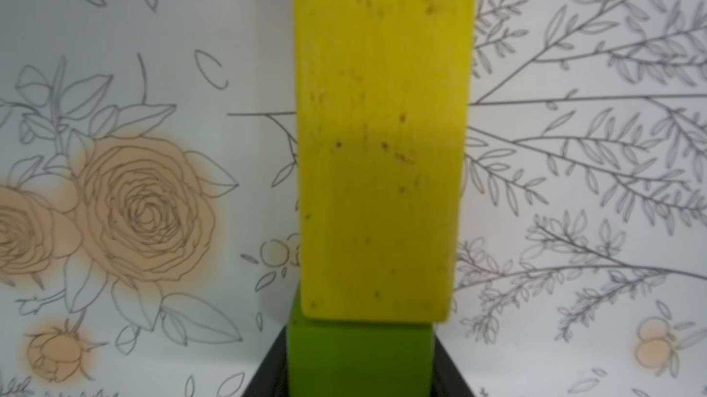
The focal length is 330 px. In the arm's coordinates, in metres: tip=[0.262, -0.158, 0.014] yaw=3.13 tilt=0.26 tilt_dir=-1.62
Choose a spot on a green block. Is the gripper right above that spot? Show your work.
Green block: at (360, 368)
Spot straight below the gripper: (351, 338)
Error right in the picture ≈ 0.002 m
Error up in the picture ≈ 0.014 m (as if seen from straight overhead; perspective puts the point's pixel below the landing spot)
Picture right, in the arm's axes = (cos(yaw), sin(yaw)) = (cos(3.13), sin(3.13)) = (-1.000, 0.012)
Picture up, in the arm's axes = (-sin(yaw), cos(yaw)) = (-0.012, -1.000)
Move = error right · picture right + error up · picture up = 0.002 · (-1.000, 0.012) + 0.014 · (-0.012, -1.000) = (-0.002, -0.014) m
Goal = tip + move = (0.262, -0.158) + (-0.002, -0.014) = (0.260, -0.172) m
Distance to move = √((-0.002)² + (-0.014)²) = 0.014 m
Lined up (within 0.02 m)? 0.014 < 0.02, so yes
